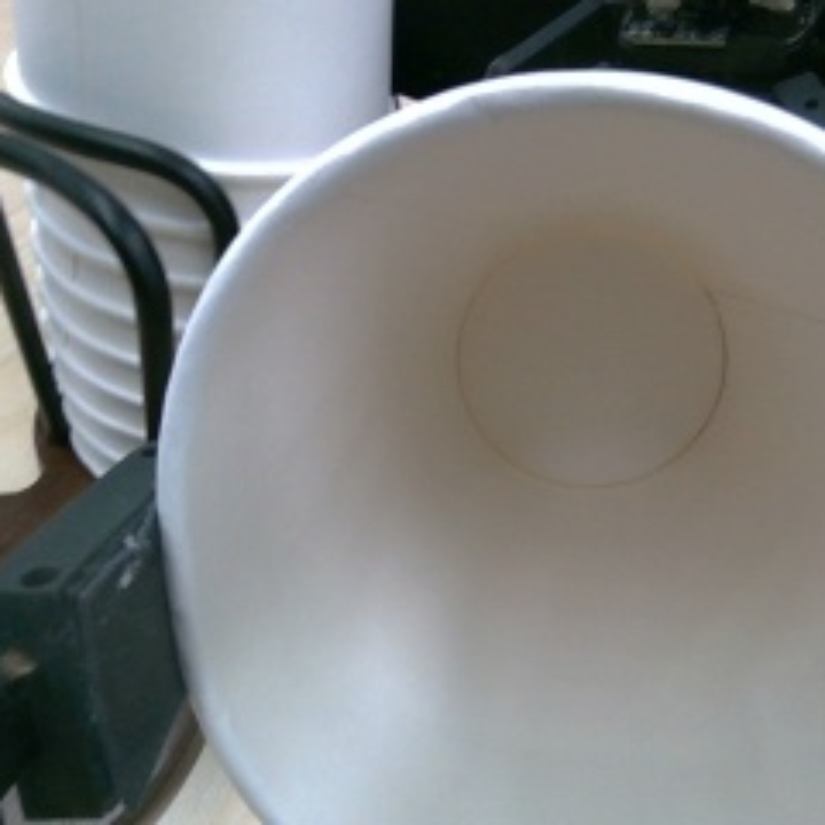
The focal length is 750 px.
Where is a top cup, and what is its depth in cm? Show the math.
Position in the image: (245, 80)
Endpoints: (25, 80), (390, 80)
Size in the image = 390 - 25 = 365 px
Physical size ~ 7.8 cm
Distance from the camera = focal length * physical size / size in the image = 750 * 7.8 / 365 = 16.0 cm
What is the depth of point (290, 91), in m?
0.154
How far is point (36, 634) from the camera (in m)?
0.062
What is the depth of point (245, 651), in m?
0.082
